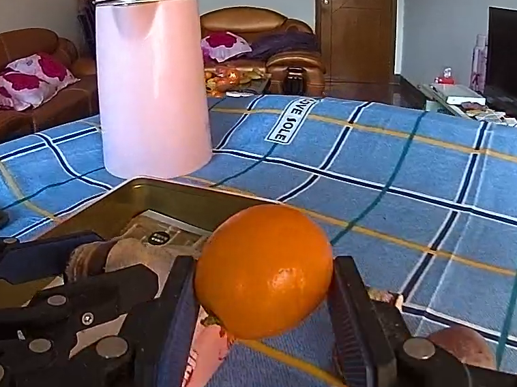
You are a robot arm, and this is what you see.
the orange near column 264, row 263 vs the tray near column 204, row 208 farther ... The tray
